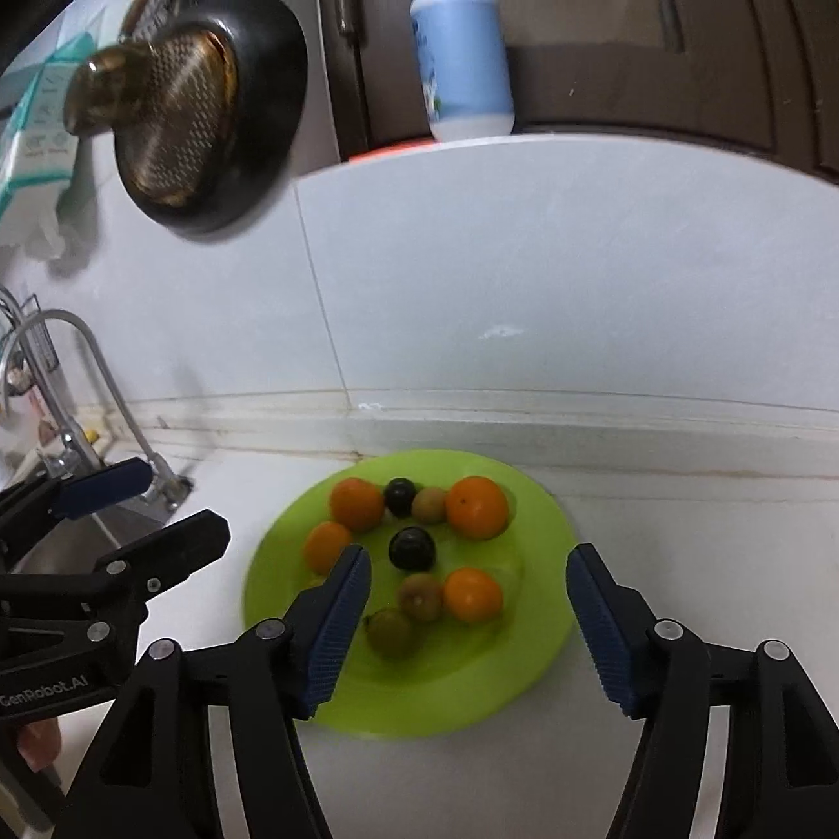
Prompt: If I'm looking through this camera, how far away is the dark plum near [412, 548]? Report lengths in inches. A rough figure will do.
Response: 9in

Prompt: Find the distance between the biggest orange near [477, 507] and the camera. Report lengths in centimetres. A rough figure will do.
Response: 25cm

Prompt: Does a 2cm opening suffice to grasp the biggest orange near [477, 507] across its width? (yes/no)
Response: no

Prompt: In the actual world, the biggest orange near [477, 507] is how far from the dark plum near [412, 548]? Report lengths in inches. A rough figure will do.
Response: 2in

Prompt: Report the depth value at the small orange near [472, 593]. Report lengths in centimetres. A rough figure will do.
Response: 20cm

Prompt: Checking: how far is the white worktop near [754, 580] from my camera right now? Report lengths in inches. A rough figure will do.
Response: 8in

